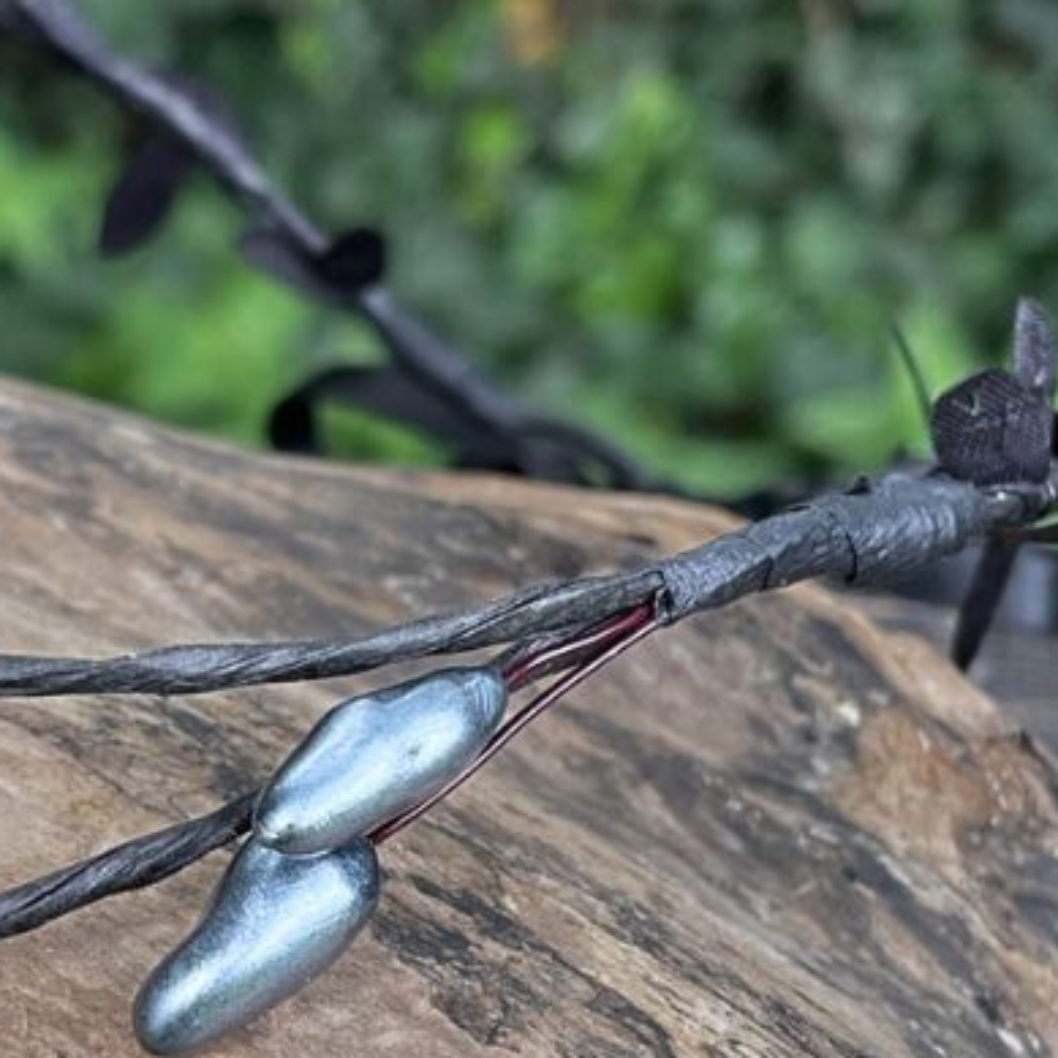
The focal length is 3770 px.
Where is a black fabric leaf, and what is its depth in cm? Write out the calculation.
Pixel: (387, 406)
Opposite edges: (281, 398), (512, 450)
Apparent size = sqrt((512 - 281)**2 + (450 - 398)**2) = 237 px
Real size ~ 2.4 cm
Distance = focal length * real size / apparent size = 3770 * 2.4 / 237 = 38.2 cm
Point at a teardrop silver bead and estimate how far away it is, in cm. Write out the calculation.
Pixel: (379, 757)
Opposite edges: (259, 833), (504, 684)
Apparent size = sqrt((504 - 259)**2 + (833 - 684)**2) = 287 px
Real size ~ 2.0 cm
Distance = focal length * real size / apparent size = 3770 * 2.0 / 287 = 26.3 cm
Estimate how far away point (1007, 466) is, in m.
0.291
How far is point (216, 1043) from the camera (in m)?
0.262
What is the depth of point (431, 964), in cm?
26.7
